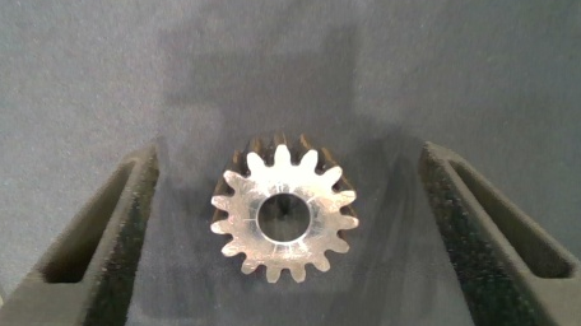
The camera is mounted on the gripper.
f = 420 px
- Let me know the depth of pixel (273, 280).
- around 127 mm
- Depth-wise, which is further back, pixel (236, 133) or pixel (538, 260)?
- pixel (236, 133)
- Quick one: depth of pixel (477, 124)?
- around 139 mm
